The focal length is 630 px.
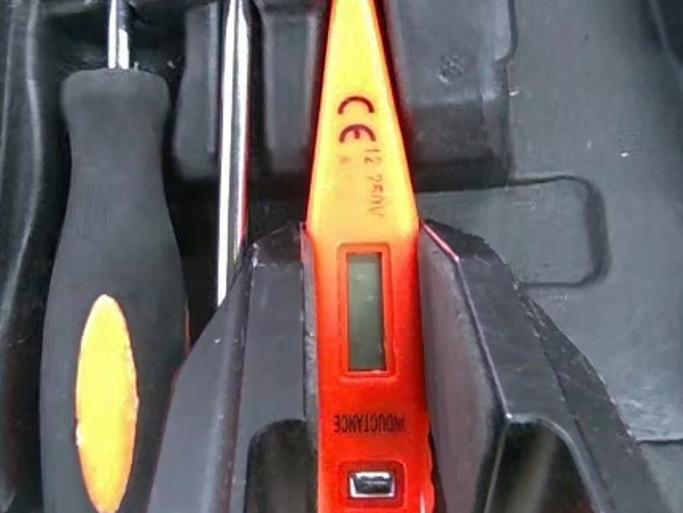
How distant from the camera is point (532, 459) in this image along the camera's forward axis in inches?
2.48

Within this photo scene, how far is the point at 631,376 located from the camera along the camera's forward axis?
105 mm

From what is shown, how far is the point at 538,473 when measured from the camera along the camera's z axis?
0.063m

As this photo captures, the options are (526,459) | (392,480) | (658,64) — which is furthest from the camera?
(658,64)

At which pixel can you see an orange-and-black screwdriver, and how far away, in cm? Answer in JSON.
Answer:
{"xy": [112, 370], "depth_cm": 9.2}

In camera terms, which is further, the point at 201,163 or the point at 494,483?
the point at 201,163

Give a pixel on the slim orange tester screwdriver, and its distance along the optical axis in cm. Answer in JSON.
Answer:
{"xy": [363, 169], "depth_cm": 9.4}

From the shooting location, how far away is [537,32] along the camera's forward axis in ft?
0.368

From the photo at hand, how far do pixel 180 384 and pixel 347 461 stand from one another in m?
0.032

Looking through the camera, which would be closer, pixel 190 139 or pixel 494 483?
pixel 494 483

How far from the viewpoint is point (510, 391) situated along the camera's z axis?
64mm

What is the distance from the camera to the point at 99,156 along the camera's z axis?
0.099 metres

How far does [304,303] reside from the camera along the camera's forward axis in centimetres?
7.7

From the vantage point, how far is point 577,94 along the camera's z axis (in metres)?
0.110

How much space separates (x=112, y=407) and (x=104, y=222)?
0.028 metres

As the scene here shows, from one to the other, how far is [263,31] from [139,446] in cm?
6.8

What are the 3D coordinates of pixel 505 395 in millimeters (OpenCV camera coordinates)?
(16, 14, 63)

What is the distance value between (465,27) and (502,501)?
0.068 metres

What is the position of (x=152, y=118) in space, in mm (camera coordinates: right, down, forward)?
(-31, -23, 101)
